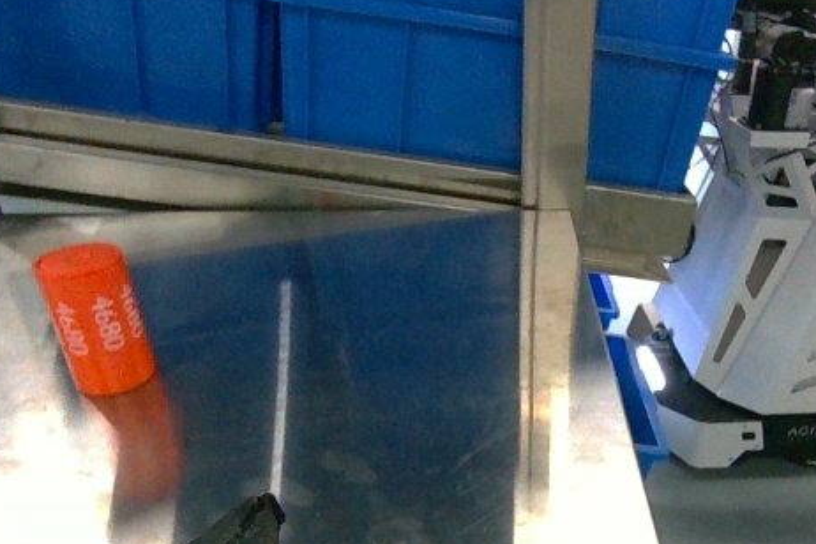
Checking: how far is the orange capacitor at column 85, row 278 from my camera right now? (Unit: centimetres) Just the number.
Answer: 40
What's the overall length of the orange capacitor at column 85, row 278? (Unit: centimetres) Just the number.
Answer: 9
